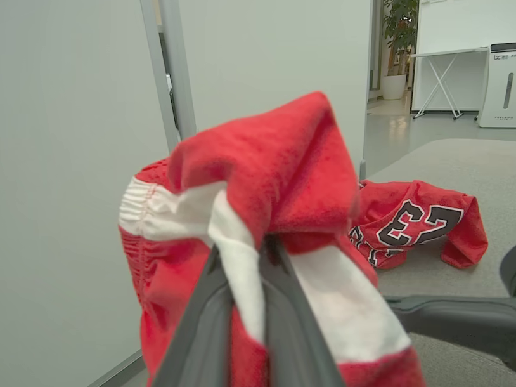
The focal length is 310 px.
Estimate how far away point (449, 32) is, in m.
2.757
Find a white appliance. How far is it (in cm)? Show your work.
Location: (513, 56)
Opposite edges: (500, 127), (515, 43)
Size in pixels = √((515 − 500)² + (127 − 43)²) = 85 px
Real size ≈ 62.9 cm
Distance = focal length × real size / size in pixels = 310 × 62.9 / 85 = 229.4 cm
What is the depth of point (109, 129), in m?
0.553
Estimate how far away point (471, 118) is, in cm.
301.0
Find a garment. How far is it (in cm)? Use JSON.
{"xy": [414, 213], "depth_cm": 42.1}
